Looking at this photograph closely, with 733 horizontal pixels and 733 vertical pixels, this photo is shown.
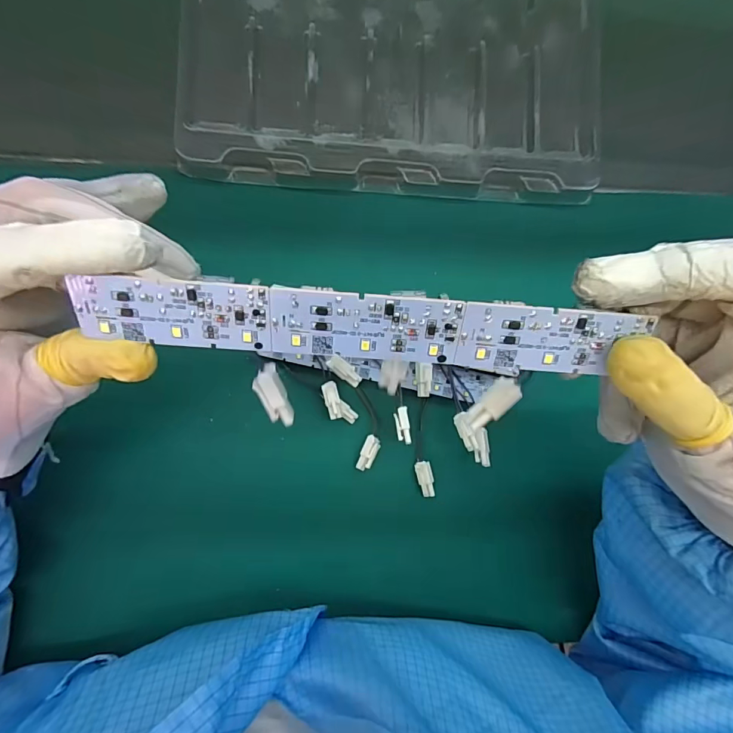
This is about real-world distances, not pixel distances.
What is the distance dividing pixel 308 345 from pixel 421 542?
10.16 inches

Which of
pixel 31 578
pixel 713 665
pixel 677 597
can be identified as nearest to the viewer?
pixel 677 597

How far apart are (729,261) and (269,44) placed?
0.337m

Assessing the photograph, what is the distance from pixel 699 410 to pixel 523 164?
251 mm

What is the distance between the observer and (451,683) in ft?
0.740

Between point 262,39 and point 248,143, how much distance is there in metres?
0.091

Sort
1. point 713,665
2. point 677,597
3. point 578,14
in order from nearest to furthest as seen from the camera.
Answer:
point 677,597 < point 713,665 < point 578,14

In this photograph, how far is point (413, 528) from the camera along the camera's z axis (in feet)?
1.148

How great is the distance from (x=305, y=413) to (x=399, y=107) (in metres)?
0.248

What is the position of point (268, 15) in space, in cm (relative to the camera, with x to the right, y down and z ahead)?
(-7.4, -26.5, 32.4)

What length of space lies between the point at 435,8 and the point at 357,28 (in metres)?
0.065

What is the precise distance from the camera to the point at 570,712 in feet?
0.784

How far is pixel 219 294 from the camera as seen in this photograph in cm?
13.9

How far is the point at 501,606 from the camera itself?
0.333 metres

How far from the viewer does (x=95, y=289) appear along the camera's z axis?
13.6 centimetres

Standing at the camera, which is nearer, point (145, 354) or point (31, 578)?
point (145, 354)

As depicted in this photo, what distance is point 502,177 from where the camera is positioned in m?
0.328

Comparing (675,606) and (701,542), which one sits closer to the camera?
(701,542)

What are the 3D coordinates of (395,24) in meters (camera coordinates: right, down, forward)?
(0.023, -0.267, 0.336)

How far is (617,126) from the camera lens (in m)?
0.853

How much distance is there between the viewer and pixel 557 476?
1.118ft

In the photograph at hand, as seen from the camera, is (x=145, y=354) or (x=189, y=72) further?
(x=189, y=72)

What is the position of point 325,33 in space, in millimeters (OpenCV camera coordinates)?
(-32, -255, 328)
